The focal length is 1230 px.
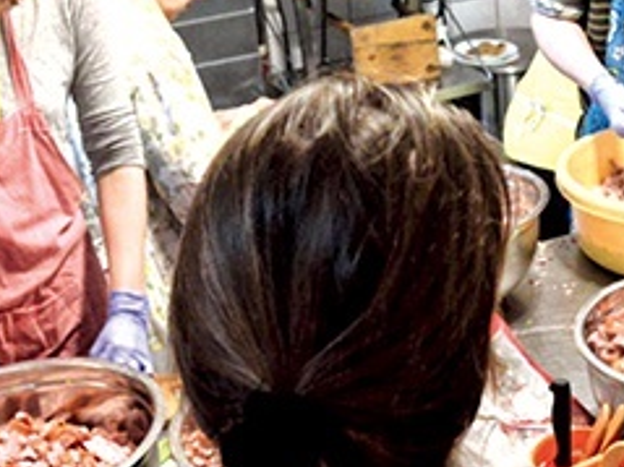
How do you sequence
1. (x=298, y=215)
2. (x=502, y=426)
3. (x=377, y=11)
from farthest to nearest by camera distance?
1. (x=377, y=11)
2. (x=502, y=426)
3. (x=298, y=215)

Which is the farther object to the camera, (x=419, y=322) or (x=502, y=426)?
(x=502, y=426)

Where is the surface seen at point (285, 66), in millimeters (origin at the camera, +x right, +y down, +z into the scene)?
(-94, -649, 4851)

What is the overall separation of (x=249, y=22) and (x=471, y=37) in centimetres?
112

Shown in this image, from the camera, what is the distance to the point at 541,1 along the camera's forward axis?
2981 millimetres

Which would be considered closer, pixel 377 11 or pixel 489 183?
pixel 489 183

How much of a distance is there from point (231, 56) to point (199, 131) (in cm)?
166

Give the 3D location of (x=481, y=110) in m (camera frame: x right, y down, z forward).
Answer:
(0.65, -0.47, 4.68)

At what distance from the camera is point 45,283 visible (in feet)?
7.66

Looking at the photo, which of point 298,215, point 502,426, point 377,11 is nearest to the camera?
point 298,215

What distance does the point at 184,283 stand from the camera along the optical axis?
0.92 metres

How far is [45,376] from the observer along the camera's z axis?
6.13 feet

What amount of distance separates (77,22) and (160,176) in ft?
1.33

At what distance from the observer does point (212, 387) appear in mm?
906

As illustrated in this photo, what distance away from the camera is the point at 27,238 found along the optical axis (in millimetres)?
2302

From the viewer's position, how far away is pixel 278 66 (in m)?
4.93

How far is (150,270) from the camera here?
2603 millimetres

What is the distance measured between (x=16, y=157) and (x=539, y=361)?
3.23ft

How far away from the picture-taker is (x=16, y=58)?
7.34 ft

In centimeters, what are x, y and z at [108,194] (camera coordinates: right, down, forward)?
(-39, -8, 246)

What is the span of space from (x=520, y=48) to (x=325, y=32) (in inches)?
34.0

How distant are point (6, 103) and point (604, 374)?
1.17 m
